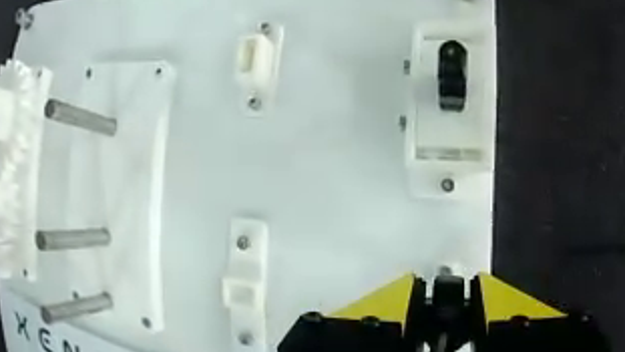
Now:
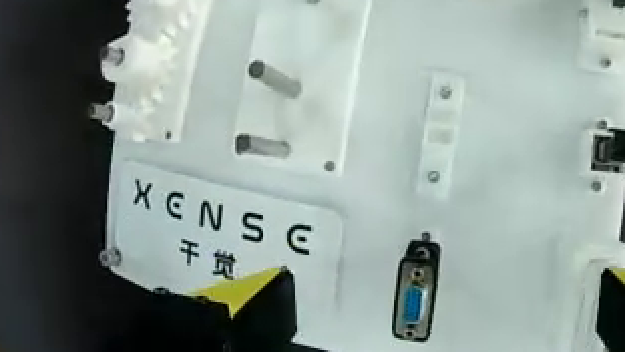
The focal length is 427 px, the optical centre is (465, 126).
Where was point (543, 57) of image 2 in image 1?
[361, 184]
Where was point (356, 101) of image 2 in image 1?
[163, 249]
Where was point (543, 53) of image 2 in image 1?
[361, 179]
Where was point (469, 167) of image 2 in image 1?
[285, 328]
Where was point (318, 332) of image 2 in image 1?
out of view
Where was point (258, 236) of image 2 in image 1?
out of view
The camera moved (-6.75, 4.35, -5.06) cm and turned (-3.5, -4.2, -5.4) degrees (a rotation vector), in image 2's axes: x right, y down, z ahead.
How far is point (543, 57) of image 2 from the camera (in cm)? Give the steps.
Same point in image 1: (361, 184)
Lens distortion: small
Corrected for the turn = (361, 184) rotated by (3.5, 4.2, 5.4) degrees = (390, 149)
Parallax in x = 390 - 543 = -153 px
Pixels from centre = 390 - 465 = -75 px
Depth = (focal length · move right - pixels from centre · move ahead) / parallax = (427 · (-6.75) - (-75) · (-5.06)) / (-153) = (-2882.25 - 379.5) / (-153) = -3261.75 / (-153) = 21.3 cm
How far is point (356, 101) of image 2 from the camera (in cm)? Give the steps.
Same point in image 1: (163, 249)
Lens distortion: too large to triangulate
Depth by eye ≈ 20.4 cm
